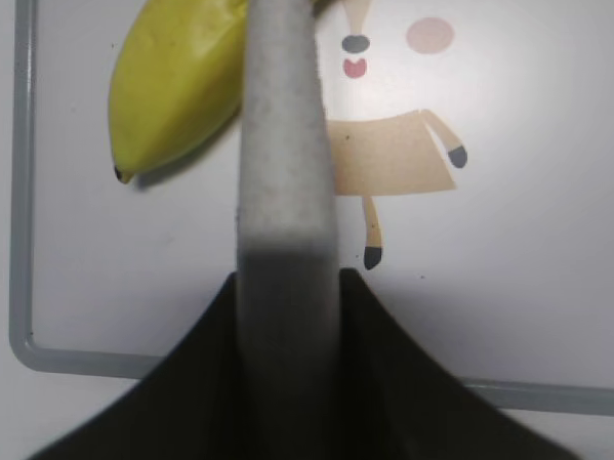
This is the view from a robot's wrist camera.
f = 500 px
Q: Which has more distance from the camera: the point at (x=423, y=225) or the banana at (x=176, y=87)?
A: The point at (x=423, y=225) is further.
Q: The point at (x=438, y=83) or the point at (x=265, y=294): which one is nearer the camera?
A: Pretty sure it's the point at (x=265, y=294).
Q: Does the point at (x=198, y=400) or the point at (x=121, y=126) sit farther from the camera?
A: The point at (x=121, y=126), I'd say.
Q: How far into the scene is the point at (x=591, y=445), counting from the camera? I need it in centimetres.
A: Approximately 14.6 cm.
